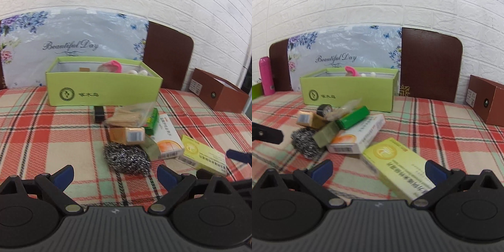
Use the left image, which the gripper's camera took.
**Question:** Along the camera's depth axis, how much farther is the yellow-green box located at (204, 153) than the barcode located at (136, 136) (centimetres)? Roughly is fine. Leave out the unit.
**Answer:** 6

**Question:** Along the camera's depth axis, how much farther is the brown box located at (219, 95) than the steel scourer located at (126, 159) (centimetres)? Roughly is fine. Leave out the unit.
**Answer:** 24

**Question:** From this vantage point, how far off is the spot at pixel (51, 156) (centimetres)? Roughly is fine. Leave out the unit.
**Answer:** 21

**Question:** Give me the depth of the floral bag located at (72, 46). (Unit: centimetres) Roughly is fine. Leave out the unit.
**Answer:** 37

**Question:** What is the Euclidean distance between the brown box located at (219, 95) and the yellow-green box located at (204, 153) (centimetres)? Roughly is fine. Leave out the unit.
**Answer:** 31

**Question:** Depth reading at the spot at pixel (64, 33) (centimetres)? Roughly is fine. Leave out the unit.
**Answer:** 34

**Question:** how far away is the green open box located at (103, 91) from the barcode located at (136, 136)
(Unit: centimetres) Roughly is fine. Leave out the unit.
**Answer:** 17

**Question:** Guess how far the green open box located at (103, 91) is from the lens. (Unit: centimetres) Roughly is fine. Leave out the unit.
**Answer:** 33

